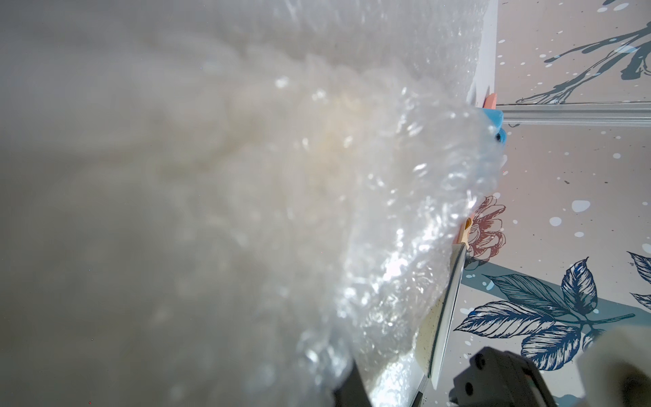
Please compare the spot at (577,271) and the spot at (467,318) and say which is nearer to the camera. Reply in plain English.
Answer:
Going with the spot at (577,271).
Which has more distance from the camera: the spot at (515,54) or the spot at (333,340)? Reply in plain English.
Answer:
The spot at (515,54) is further.
How much distance lies between the spot at (333,340) and the spot at (566,263), point to point, in mm? Reply in plain English.
Answer:
About 827 mm, straight-line.
Say which is nearer to the lens: the spot at (566,263) or the spot at (510,35). Reply in plain English.
Answer:
That would be the spot at (510,35).
From the camera, how far is the spot at (552,382), in mm? Reply in plain English.
Answer:
I'd estimate 587 mm.
I'm wondering how far the spot at (577,271) is from the spot at (515,54). Answer in mm. Reply in plain English.
Answer:
532 mm or so.
In the actual world, the spot at (467,318) is how far from the spot at (552,382), in mm? Reply in plain English.
Answer:
That's roughly 211 mm.
